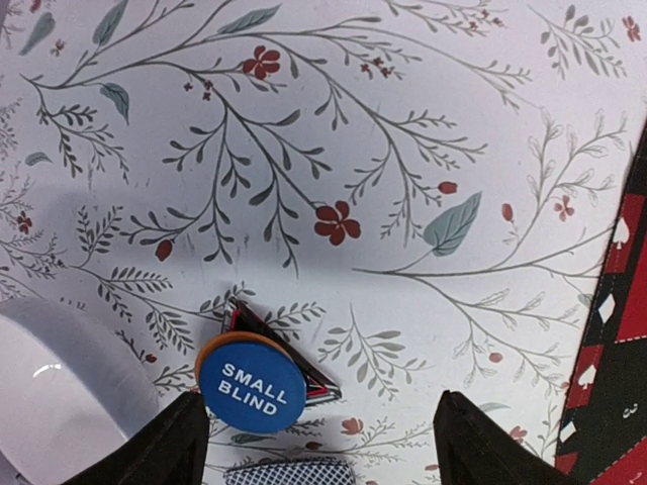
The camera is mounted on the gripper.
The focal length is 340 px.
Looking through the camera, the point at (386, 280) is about 14.5 centimeters away.
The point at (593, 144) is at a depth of 12.9 centimeters.
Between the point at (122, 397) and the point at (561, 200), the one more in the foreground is the point at (122, 397).
